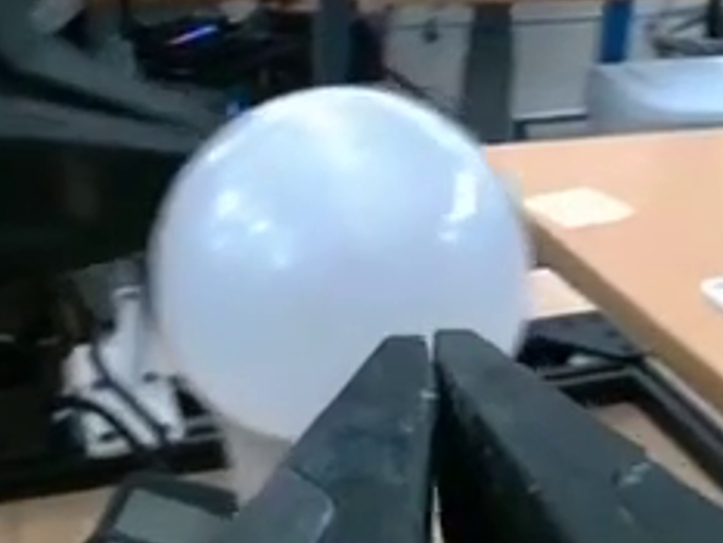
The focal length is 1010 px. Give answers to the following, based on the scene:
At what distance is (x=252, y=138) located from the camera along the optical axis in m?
0.141

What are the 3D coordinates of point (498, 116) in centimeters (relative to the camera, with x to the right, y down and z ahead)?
(28.8, -33.2, 213.3)

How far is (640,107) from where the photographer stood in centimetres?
184.9

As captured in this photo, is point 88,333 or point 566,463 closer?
point 566,463

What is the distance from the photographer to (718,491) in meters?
0.553

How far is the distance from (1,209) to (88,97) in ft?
0.092

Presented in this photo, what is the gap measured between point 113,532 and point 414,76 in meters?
3.317

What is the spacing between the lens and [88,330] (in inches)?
19.74

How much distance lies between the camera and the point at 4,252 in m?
0.199

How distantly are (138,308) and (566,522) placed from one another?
0.631 meters

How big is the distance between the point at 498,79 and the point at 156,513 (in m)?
1.734

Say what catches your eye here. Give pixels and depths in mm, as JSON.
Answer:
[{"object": "bulb", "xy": [339, 259], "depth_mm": 132}]

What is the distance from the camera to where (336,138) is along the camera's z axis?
5.46 inches

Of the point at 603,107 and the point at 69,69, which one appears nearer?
the point at 69,69

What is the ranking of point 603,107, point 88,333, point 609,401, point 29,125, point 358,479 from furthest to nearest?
point 603,107
point 609,401
point 88,333
point 29,125
point 358,479

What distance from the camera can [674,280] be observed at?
794 millimetres

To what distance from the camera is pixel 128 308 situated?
0.672 m

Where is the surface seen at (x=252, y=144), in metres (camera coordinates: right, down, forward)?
(-0.015, -0.018, 0.140)
